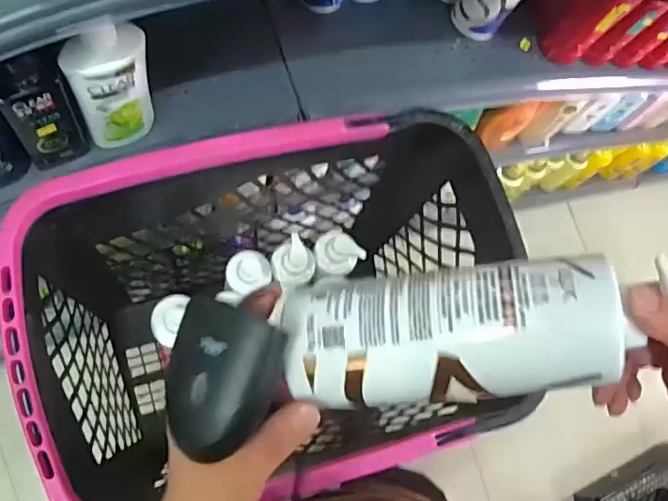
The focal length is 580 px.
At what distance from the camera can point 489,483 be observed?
4.857 ft

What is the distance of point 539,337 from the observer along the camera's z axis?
0.282 metres

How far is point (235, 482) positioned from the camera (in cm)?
31.0

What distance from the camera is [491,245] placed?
68.9 cm

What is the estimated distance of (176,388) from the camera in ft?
0.991

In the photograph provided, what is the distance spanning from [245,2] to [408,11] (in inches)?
10.64

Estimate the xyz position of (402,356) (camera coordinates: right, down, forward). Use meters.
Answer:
(0.036, 0.055, 0.299)

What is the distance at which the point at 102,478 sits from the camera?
60.5 centimetres

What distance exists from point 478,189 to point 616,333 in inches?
17.21

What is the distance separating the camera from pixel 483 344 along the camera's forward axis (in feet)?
0.950

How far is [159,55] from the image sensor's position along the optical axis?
71.6 cm

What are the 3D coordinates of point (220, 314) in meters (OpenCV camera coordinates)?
(-0.061, 0.033, 0.303)

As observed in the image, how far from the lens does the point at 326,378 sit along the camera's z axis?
1.033 feet

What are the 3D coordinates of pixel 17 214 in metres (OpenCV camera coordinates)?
(-0.316, -0.049, 0.521)

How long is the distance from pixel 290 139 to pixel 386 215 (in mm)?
298
